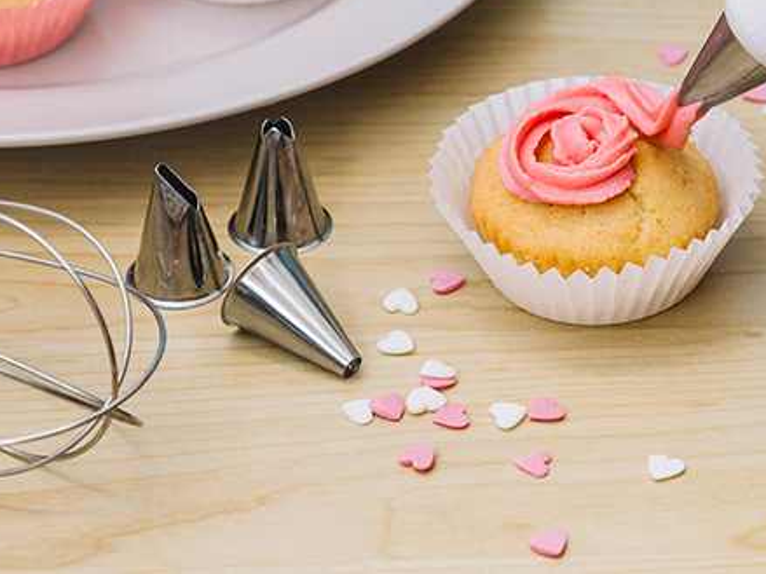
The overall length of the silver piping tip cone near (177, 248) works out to 0.03 m.
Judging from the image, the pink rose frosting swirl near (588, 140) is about 0.05 m long.
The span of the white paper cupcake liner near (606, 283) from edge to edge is 0.07 m.
